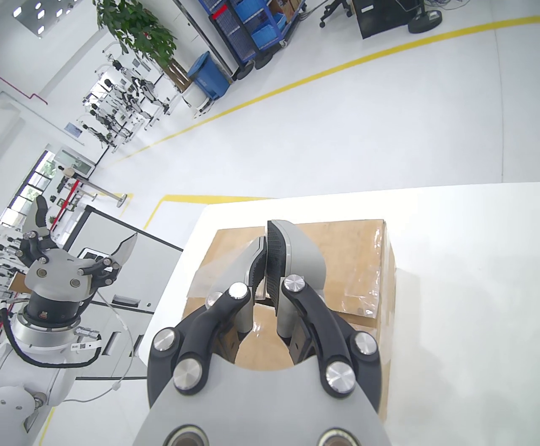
Question: Give me the range from the camera to the tape at [364, 275]. In feet, please.
Answer: 0.7 feet

Question: The point at [331, 115] and the tape at [364, 275]: distance? In feet, please.
Answer: 5.6 feet

Question: Tell me how far it is between the point at [238, 39] and the point at [63, 310]. In feet, please.
Answer: 12.2 feet

Question: closer to camera: the point at [311, 328] or the point at [181, 215]?
Answer: the point at [311, 328]

Question: Please verify whether the lens is less than 20 feet from the point at [238, 39]. (yes/no)
Answer: yes

Question: In the actual world, the point at [230, 49] is how far from the point at [311, 328]? In feet, please.
Answer: 12.6 feet

